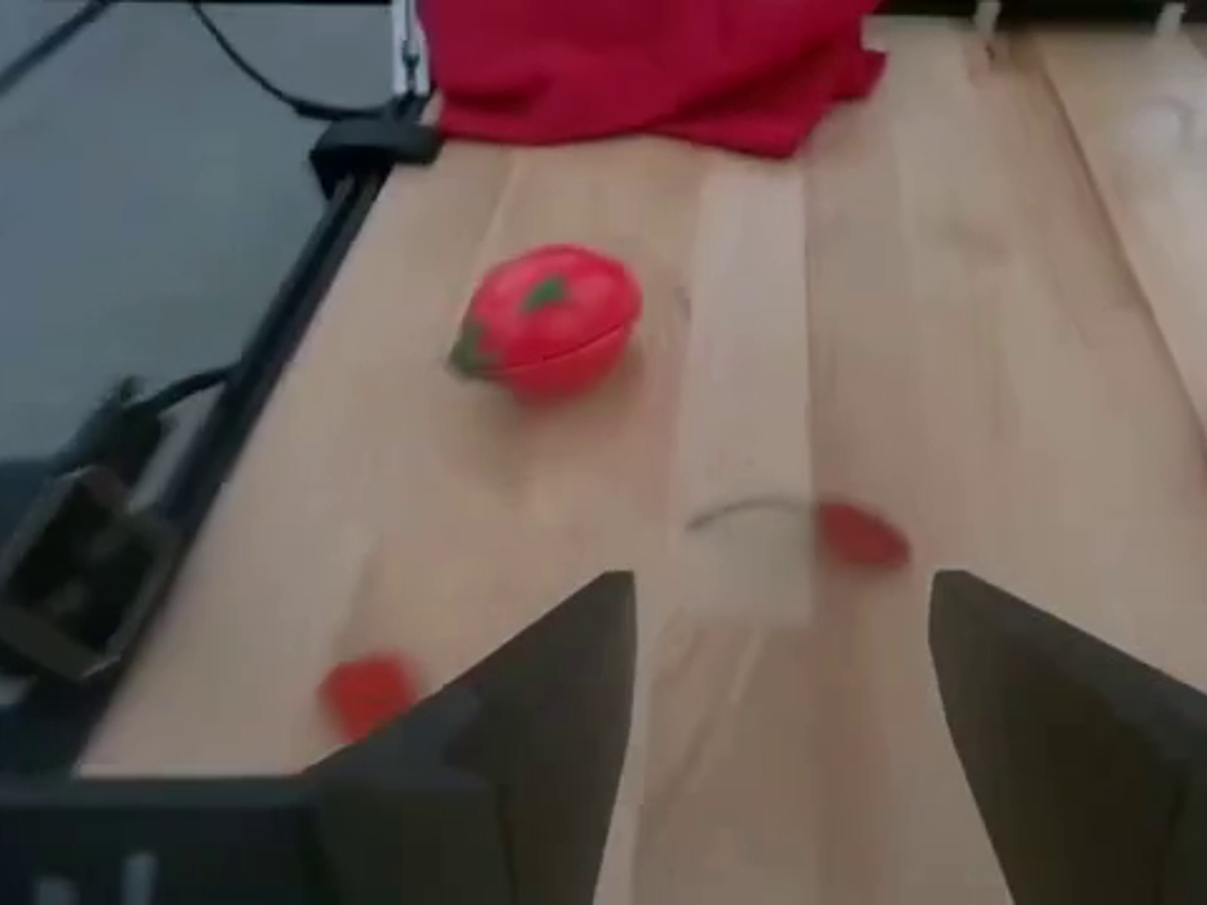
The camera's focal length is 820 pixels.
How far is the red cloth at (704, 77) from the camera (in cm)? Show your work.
Actual size: about 23.1 cm
Opposite edges: (433, 77), (878, 77)
Size in pixels = 878 - 433 = 445 px
Distance = focal length * actual size / size in pixels = 820 * 23.1 / 445 = 42.6 cm
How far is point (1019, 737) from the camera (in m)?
0.082
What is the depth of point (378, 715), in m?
0.209
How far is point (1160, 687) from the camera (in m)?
0.072
